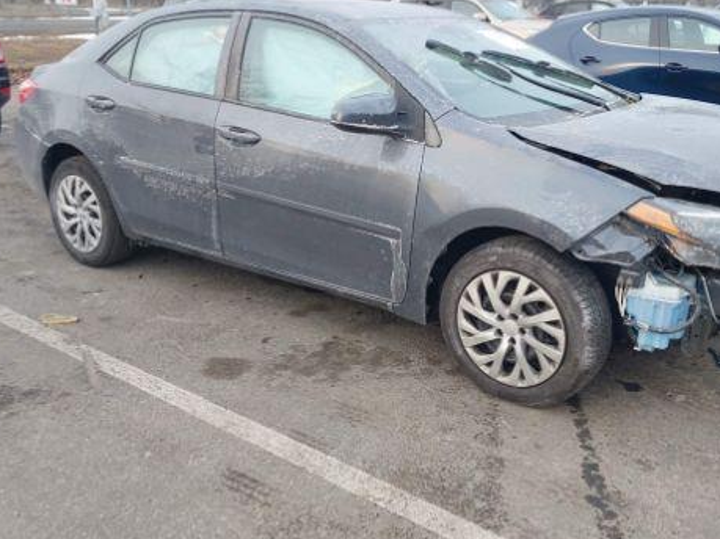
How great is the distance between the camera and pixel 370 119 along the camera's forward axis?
130 inches

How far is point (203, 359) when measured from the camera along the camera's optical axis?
3.70 m

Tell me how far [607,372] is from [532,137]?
1160 millimetres

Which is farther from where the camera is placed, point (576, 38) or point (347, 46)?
point (576, 38)

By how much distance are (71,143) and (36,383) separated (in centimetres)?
173

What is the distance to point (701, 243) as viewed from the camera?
110 inches

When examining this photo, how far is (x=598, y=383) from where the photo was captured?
3.45 metres

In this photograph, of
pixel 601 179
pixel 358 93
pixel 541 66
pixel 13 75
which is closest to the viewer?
pixel 601 179

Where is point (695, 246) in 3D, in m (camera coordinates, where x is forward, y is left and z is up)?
(2.80, -1.23, 0.08)

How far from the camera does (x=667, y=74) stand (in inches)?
317

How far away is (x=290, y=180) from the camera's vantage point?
3.67 m

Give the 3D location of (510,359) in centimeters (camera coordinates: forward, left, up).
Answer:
(324, -63, -37)

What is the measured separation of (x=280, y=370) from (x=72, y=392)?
0.88 metres

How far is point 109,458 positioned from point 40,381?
0.77 metres

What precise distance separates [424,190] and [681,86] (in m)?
5.91

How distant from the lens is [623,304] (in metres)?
2.97

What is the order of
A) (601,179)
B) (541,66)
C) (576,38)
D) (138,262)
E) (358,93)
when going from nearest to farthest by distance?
(601,179)
(358,93)
(541,66)
(138,262)
(576,38)

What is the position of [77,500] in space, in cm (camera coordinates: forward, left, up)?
(273, 95, -78)

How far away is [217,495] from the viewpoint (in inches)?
108

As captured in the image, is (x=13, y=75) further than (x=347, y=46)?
Yes

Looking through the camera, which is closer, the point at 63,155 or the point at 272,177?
the point at 272,177

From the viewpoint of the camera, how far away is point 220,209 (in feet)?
13.1

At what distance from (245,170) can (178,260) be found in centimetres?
141
